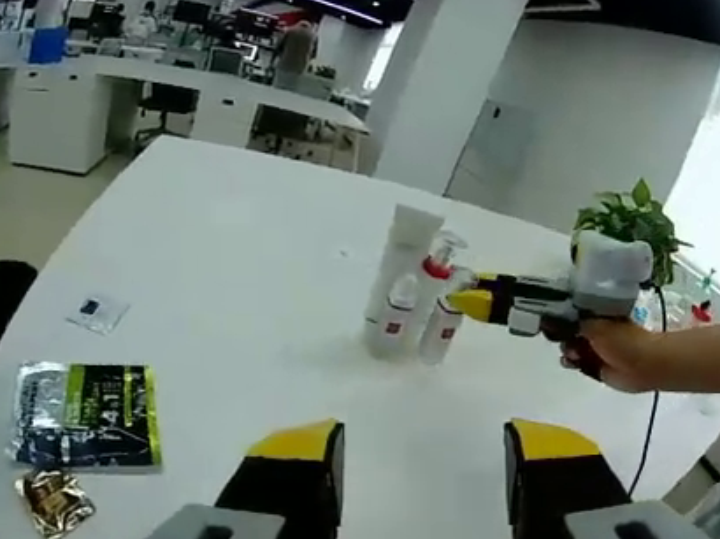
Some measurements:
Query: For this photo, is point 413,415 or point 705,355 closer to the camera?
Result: Point 705,355
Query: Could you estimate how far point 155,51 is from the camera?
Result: Around 3.40m
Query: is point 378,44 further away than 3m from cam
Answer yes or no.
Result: Yes
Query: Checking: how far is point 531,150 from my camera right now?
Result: Around 2.94m
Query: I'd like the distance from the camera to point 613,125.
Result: Around 2.18m
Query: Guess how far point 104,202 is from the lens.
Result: Around 0.55m
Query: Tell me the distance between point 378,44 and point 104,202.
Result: Around 5.65m
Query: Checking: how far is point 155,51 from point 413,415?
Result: Around 4.81m
